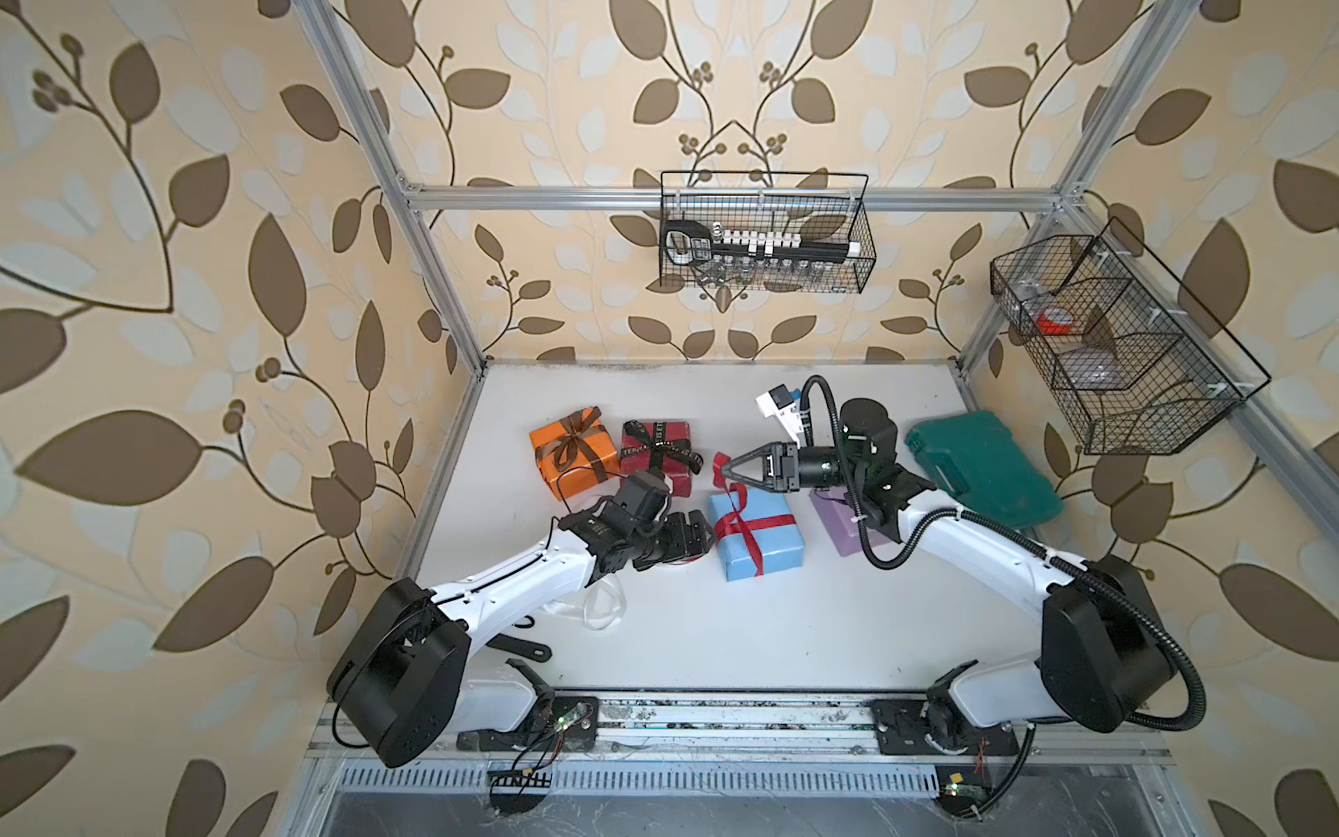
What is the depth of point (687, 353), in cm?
124.9
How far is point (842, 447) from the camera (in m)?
0.65
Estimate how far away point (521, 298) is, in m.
1.13
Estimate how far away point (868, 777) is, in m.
0.71
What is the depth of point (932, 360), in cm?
124.4
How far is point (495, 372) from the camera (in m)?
1.23
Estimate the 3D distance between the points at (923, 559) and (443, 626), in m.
0.49
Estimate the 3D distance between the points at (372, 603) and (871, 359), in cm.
111.9
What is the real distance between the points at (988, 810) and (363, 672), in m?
0.79
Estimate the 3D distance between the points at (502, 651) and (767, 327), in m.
0.84
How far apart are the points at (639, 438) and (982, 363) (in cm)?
83.4
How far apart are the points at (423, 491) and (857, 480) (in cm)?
88.1
